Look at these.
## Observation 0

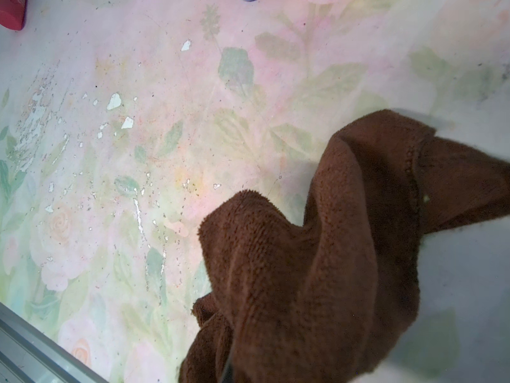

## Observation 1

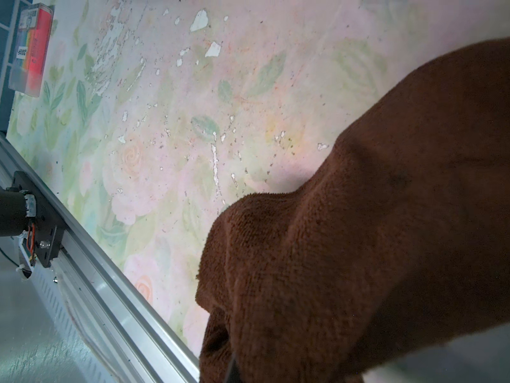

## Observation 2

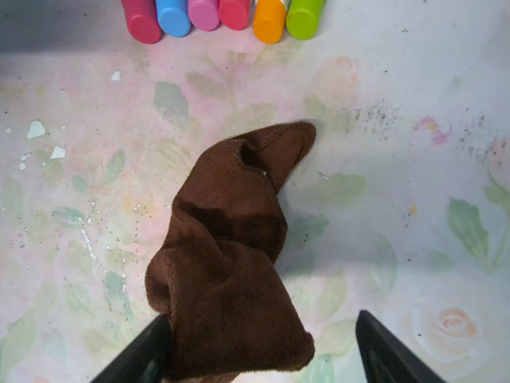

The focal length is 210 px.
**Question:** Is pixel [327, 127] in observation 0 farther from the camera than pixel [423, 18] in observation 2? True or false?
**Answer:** False.

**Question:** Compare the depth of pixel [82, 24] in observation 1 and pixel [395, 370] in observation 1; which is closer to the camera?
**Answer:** Pixel [395, 370] in observation 1.

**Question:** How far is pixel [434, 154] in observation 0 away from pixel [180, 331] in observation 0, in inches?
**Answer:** 8.5 in.

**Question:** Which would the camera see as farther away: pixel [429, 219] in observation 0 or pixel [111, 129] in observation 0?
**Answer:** Pixel [111, 129] in observation 0.

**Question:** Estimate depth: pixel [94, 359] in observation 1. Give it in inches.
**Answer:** 9.8 in.

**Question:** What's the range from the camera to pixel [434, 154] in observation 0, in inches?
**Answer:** 4.8 in.

